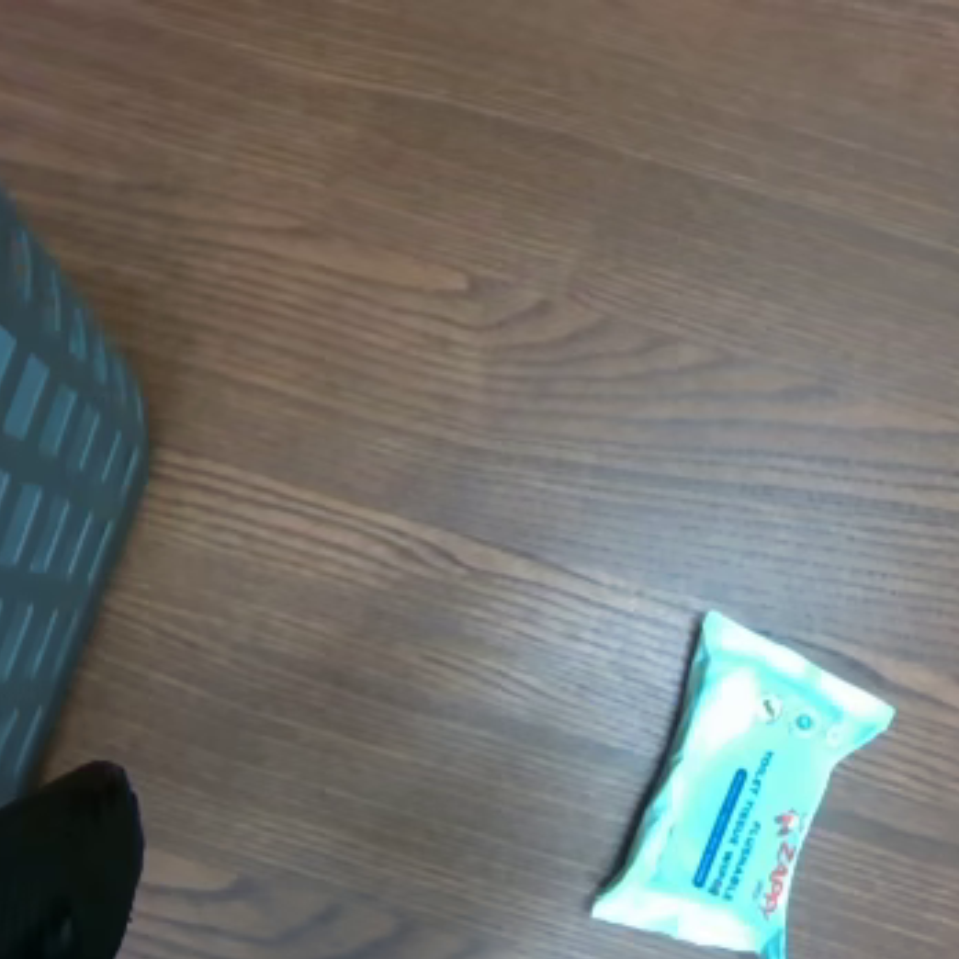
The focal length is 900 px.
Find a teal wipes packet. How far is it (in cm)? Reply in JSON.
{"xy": [775, 717], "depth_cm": 37.3}
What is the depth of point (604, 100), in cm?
45.8
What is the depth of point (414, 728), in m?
0.385
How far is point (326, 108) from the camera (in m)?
0.443
